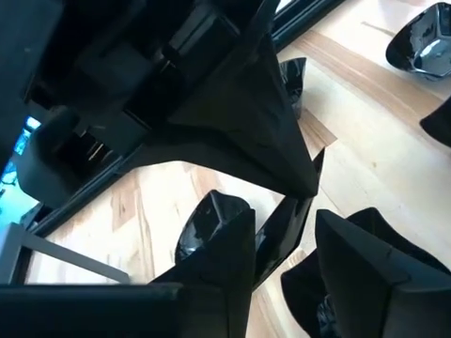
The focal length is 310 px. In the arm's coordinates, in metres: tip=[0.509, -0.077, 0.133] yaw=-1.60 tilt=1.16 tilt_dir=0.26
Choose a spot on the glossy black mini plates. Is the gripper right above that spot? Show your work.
Glossy black mini plates: at (440, 42)
Where the gripper would land: (394, 319)
Offset right in the picture ≈ 0.112 m
Offset up in the picture ≈ 0.220 m
Picture right, in the arm's axes = (cos(yaw), sin(yaw)) = (cos(-1.60), sin(-1.60)) = (-0.029, -1.000)
Picture up, in the arm's axes = (-sin(yaw), cos(yaw)) = (1.000, -0.029)
Move = offset right × picture right + offset up × picture up = 0.112 × (-0.029, -1.000) + 0.220 × (1.000, -0.029) = (0.217, -0.118) m
Goal = tip + move = (0.509, -0.077) + (0.217, -0.118) = (0.726, -0.195) m
Distance to move = √(0.217² + (-0.118)²) = 0.247 m
Lined up (within 0.02 m)? 0.247 ≥ 0.02, so no
